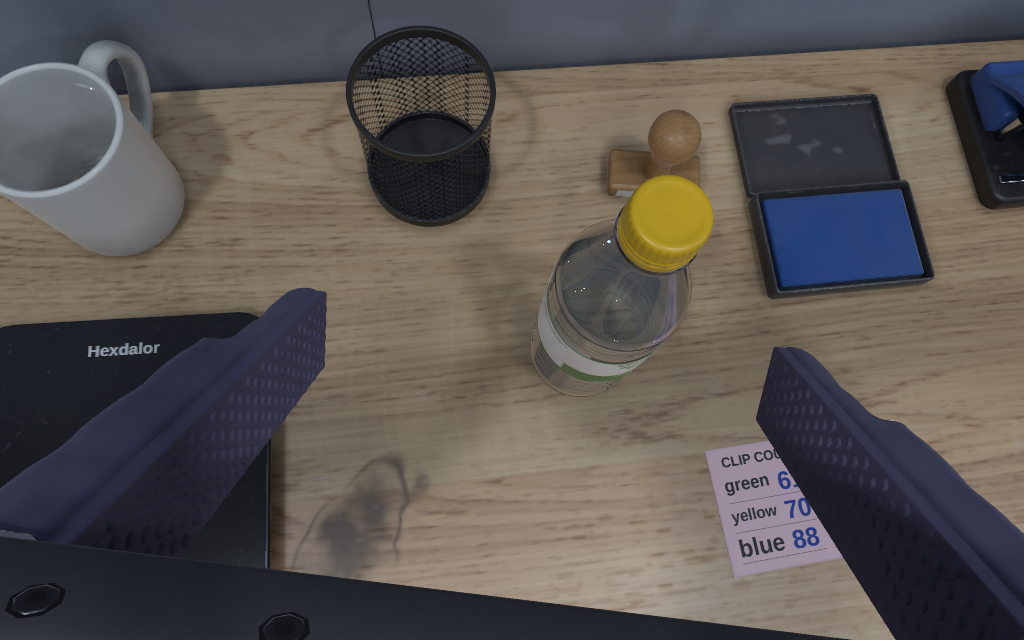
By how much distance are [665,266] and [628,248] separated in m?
0.01

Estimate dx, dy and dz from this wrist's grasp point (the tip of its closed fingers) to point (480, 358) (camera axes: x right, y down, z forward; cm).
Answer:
(-3.0, 1.4, 24.2)

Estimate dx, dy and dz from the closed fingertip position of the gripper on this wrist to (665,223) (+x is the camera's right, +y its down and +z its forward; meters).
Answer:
(0.044, -0.044, 0.038)

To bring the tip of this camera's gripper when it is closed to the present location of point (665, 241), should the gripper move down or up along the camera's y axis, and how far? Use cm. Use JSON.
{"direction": "up", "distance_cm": 3.8}

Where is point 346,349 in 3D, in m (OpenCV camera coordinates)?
(-0.104, 0.019, 0.446)

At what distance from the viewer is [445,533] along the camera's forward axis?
0.42 meters

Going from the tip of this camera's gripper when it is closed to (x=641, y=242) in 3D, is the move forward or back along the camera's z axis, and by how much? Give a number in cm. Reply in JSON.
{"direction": "forward", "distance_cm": 3.8}

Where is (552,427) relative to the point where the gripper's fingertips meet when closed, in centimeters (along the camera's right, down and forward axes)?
(1.6, 5.6, 23.4)

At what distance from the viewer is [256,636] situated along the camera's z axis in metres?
0.07

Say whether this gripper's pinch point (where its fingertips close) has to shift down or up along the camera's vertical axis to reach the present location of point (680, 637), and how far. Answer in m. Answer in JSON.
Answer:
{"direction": "down", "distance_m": 0.022}

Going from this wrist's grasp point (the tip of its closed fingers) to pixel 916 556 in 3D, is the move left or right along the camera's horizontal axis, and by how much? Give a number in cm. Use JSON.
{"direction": "right", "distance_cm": 6.1}

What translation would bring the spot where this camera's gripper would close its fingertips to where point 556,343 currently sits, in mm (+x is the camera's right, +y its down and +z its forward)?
(13, 1, 148)

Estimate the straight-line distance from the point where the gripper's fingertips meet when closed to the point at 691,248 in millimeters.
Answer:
73

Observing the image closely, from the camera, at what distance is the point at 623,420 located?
0.45 metres

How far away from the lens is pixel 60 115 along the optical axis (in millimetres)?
416

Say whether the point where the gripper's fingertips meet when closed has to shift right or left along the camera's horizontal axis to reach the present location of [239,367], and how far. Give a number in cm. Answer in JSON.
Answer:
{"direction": "left", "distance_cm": 6.7}

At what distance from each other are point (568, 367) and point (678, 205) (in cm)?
14.4

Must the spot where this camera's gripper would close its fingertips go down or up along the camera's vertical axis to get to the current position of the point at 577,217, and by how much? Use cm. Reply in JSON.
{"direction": "up", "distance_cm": 8.0}

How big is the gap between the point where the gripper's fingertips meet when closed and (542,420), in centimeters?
24.0
